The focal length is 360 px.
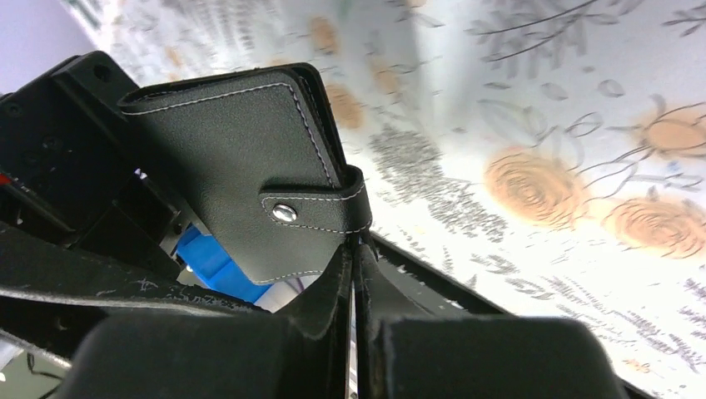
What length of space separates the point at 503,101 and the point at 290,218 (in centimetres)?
9.0

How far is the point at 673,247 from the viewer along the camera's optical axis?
4.73 inches

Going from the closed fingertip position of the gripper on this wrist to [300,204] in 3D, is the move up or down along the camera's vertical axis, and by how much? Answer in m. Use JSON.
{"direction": "up", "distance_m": 0.018}

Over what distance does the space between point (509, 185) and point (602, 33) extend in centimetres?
7.0

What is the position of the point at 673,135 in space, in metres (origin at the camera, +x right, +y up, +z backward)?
(0.087, 0.019, -0.098)

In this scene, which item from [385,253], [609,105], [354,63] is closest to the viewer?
[609,105]

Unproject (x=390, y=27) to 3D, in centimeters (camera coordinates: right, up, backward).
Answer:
(1.3, 6.8, -13.9)

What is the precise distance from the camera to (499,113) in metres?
0.13

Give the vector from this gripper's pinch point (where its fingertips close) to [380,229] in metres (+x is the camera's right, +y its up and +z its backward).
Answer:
(0.019, -0.001, -0.121)

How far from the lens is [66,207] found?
0.14 metres

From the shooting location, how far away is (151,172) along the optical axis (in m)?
0.16

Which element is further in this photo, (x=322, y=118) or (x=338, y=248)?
(x=338, y=248)

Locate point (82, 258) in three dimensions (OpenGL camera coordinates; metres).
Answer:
(-0.090, -0.018, -0.117)

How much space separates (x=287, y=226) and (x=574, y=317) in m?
0.15

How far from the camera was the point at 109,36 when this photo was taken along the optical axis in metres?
0.42

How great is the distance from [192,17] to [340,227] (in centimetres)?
20.4

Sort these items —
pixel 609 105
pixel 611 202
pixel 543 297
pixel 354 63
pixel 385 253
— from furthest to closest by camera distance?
pixel 385 253 > pixel 543 297 > pixel 354 63 > pixel 611 202 > pixel 609 105

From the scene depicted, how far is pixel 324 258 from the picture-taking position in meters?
0.15

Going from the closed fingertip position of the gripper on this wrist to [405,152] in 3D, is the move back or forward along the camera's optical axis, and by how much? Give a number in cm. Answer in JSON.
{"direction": "forward", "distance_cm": 3.8}

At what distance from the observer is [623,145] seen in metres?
0.11

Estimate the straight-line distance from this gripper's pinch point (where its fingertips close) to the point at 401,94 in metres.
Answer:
0.07

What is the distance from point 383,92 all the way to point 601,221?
4.08 inches

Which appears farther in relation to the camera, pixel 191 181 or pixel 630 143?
pixel 191 181

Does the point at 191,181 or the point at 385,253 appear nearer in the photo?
the point at 191,181

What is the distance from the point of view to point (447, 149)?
16.3 cm

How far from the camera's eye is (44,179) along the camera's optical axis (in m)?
0.13
